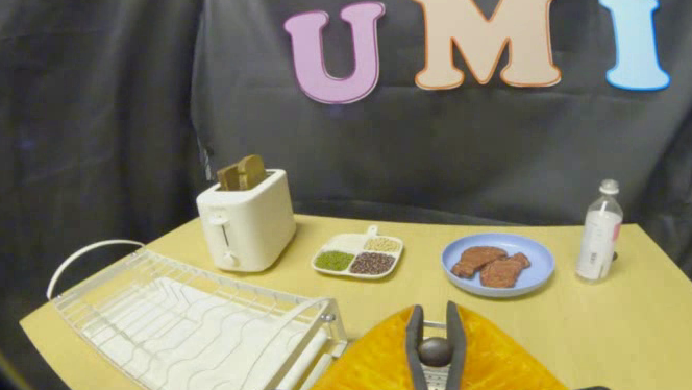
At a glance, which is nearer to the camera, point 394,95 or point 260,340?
point 260,340

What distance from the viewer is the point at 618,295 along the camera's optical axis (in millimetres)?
387

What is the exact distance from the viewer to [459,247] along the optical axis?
2.004 feet

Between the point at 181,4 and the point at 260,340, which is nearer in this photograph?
the point at 260,340

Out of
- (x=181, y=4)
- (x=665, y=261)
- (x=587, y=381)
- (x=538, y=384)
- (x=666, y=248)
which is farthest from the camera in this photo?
(x=181, y=4)

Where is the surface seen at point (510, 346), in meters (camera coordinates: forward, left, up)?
(0.097, -0.052, -0.062)

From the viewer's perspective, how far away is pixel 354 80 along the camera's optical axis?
32.30 inches

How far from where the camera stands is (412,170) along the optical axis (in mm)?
848

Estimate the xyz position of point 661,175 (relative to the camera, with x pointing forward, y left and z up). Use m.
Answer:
(0.577, -0.769, 0.043)

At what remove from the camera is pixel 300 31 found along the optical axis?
830 millimetres

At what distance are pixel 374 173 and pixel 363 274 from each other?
38.5 cm

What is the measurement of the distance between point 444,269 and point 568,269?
22.4 cm

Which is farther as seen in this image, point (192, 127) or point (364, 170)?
point (192, 127)

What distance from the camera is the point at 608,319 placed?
0.351m

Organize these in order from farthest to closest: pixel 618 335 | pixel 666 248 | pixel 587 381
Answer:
1. pixel 666 248
2. pixel 618 335
3. pixel 587 381

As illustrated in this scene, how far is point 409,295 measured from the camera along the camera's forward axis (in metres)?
0.525

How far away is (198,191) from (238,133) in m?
0.289

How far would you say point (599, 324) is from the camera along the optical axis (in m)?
0.348

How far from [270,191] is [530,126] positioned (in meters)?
0.597

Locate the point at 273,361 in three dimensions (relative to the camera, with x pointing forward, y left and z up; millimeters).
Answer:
(387, 108, -243)

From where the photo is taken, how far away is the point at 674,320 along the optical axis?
0.282 metres

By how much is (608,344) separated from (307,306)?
0.396m

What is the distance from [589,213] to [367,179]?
22.62 inches
